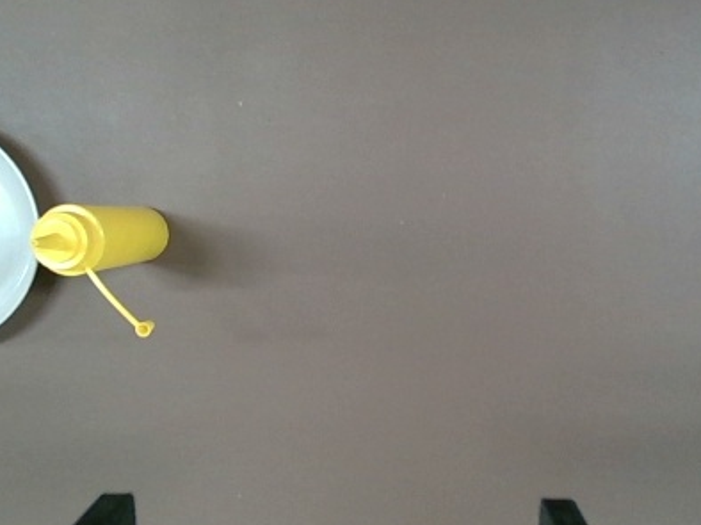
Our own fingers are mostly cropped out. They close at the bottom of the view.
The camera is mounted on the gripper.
the yellow squeeze bottle at (77, 241) relative to gripper: left: 7.5 inches; up: 1.6 inches; forward: 11.5 inches
